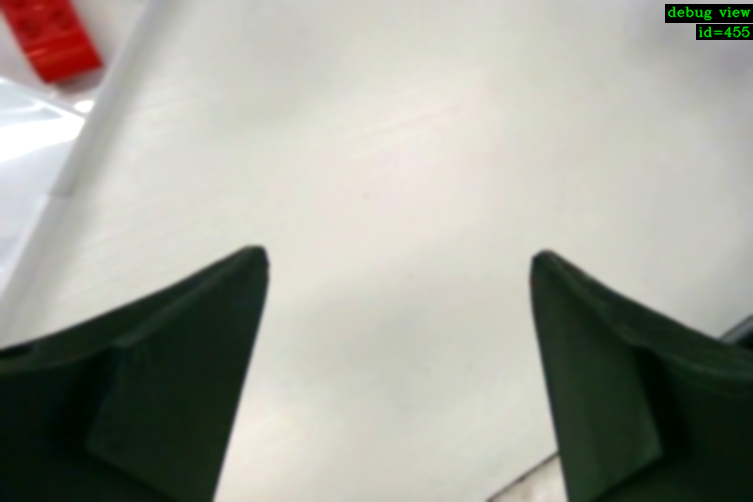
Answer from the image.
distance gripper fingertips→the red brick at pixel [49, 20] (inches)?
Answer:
9.6
